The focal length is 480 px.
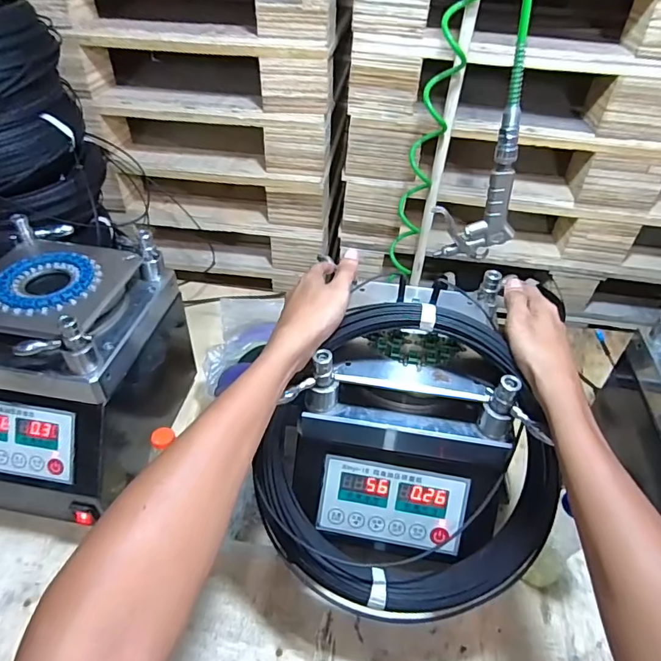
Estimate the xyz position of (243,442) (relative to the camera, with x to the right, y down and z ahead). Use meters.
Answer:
(-0.064, 0.082, 0.349)

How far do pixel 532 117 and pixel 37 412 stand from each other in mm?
982

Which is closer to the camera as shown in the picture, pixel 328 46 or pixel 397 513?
pixel 397 513

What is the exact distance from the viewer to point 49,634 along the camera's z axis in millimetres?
230

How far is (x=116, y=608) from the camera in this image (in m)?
0.246

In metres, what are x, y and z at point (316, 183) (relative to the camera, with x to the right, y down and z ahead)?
(-0.028, -0.302, 0.979)

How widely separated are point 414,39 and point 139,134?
2.257 ft

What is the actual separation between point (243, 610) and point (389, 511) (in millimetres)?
220

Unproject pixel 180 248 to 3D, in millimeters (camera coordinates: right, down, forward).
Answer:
(-367, -201, 1169)

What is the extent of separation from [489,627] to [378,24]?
2.875ft

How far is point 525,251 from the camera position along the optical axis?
999mm

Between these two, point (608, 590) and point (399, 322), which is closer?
point (608, 590)

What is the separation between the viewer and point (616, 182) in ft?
2.884

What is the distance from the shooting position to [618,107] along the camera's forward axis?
0.794 meters

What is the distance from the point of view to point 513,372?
1.464ft

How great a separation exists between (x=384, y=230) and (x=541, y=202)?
31.4 centimetres

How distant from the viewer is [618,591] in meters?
0.299

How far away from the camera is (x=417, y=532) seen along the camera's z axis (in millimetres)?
509

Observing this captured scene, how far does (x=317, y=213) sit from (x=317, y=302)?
61.8cm

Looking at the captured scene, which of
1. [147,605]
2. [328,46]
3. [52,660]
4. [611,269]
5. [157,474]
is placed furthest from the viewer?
[611,269]

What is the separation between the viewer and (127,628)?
246mm

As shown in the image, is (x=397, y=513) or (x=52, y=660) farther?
(x=397, y=513)

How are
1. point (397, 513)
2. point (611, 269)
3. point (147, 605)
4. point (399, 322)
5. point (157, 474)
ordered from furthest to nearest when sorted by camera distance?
1. point (611, 269)
2. point (397, 513)
3. point (399, 322)
4. point (157, 474)
5. point (147, 605)
